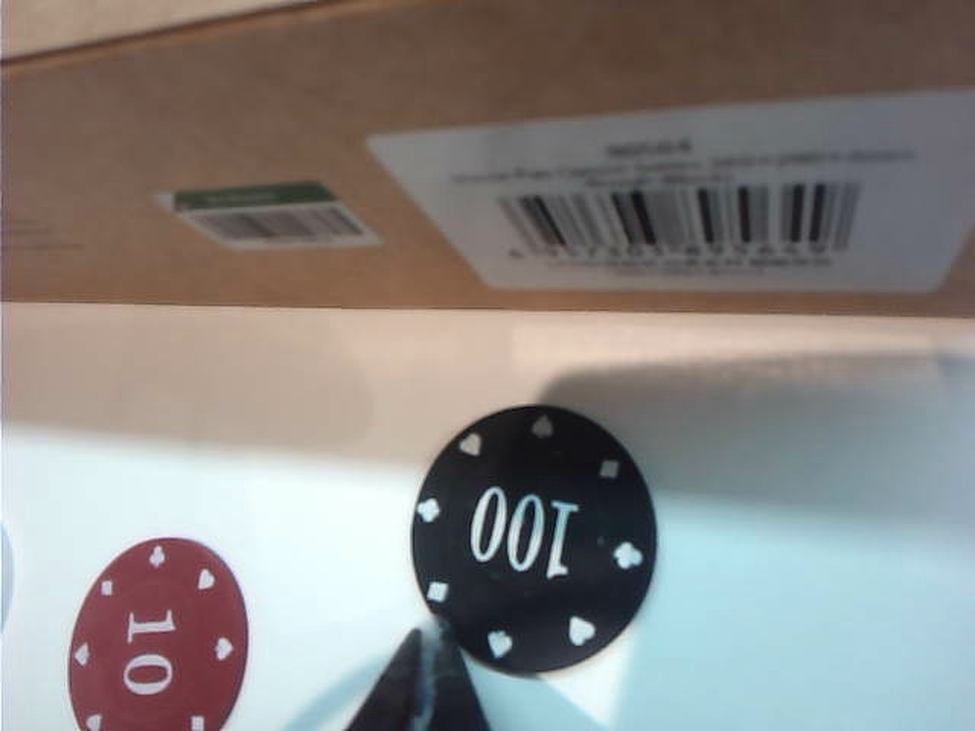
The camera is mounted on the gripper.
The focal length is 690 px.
[INFO] fingertip line-up move for the black chip at pixel column 532, row 535: 1.4 cm to the right / 0.3 cm up
[INFO] fingertip line-up move for the rectangular box at pixel column 488, row 153: 0.8 cm to the right / 6.2 cm up
[INFO] the black chip at pixel column 532, row 535 camera range: 10.7 cm
